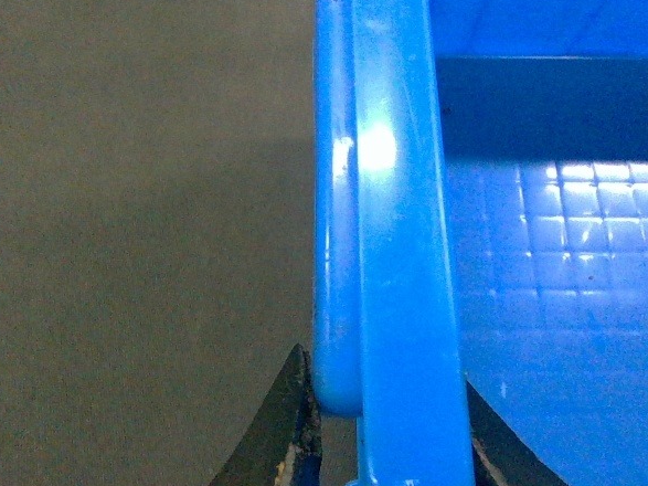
More than 120 mm between the camera and the spot at (123, 330)?
[A] Yes
[B] No
[A] Yes

The spot at (240, 230) is how far from the camera?
[A] 317 mm
[B] 605 mm
[A] 317 mm

Is the spot at (51, 310) at less than 600 mm from the camera?
[A] No
[B] Yes
[B] Yes

What distance separates the spot at (84, 329) from the spot at (123, 330)?
[A] 13 mm
[B] 24 mm
[B] 24 mm

How far is the spot at (155, 190) from me, looking through this camera?
[A] 121 mm
[B] 202 mm
[C] 561 mm
[D] 336 mm
[D] 336 mm

